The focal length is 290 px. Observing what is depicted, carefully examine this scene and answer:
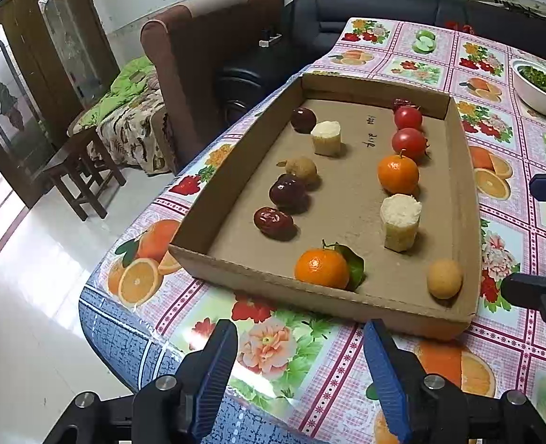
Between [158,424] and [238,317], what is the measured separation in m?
0.14

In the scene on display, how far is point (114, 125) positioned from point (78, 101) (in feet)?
4.34

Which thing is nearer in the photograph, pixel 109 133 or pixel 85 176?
pixel 109 133

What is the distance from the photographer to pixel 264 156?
30.5 cm

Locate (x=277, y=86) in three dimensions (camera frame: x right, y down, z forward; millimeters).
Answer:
(11, -641, 1282)

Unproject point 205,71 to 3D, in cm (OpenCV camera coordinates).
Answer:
(-34.0, -73.6, 127.6)

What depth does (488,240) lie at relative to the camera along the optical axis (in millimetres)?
196

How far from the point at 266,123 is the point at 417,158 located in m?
0.16

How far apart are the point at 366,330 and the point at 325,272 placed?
2.49 inches

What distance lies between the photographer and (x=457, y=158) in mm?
240

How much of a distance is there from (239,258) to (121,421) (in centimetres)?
16.6

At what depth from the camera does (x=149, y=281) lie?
0.22 m

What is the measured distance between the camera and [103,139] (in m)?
1.81

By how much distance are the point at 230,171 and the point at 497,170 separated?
280mm

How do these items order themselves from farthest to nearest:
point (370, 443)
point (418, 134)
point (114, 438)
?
point (418, 134) → point (370, 443) → point (114, 438)

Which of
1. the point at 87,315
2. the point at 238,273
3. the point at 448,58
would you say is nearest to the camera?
the point at 238,273

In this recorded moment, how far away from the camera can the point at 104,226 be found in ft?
5.21

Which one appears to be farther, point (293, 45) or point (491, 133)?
point (293, 45)

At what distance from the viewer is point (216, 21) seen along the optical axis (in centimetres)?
116.4

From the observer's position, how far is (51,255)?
61.46 inches

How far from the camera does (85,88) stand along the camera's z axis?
238.9cm

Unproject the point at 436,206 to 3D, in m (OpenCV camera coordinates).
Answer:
(0.139, -0.016, 0.224)

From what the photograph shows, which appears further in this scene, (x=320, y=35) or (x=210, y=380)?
(x=320, y=35)
